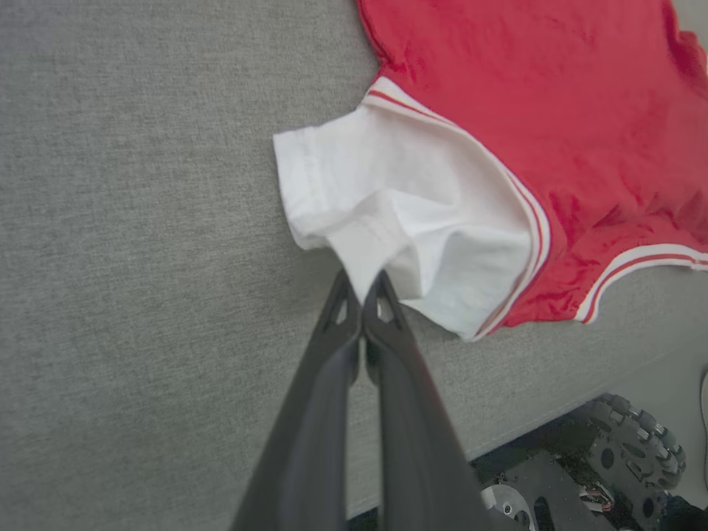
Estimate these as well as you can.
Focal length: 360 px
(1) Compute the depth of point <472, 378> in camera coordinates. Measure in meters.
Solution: 0.190 m
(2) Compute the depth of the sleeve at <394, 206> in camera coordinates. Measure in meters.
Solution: 0.129 m
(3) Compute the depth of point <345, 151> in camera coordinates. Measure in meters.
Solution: 0.163 m
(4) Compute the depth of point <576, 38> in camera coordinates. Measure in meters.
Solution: 0.235 m
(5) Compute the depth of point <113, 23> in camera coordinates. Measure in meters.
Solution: 0.138 m
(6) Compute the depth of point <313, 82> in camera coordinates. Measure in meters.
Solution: 0.165 m
